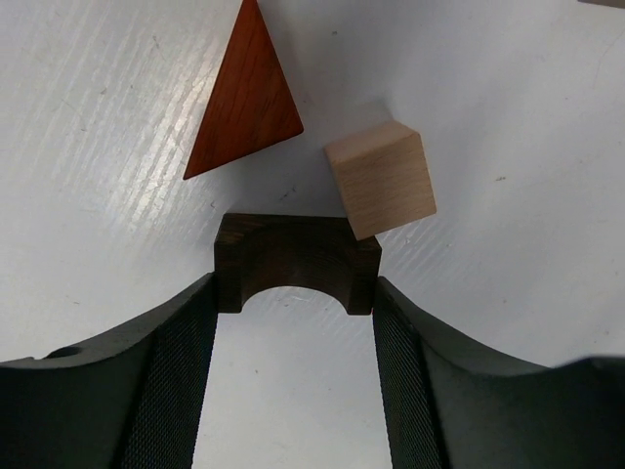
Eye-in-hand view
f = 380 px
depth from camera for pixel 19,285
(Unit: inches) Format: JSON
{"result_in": 6.5}
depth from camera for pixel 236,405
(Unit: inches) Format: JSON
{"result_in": 8.0}
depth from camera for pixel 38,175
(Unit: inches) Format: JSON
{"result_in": 5.7}
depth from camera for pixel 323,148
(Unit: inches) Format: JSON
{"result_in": 5.8}
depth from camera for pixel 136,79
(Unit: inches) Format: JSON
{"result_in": 5.3}
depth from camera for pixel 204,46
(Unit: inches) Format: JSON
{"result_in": 5.2}
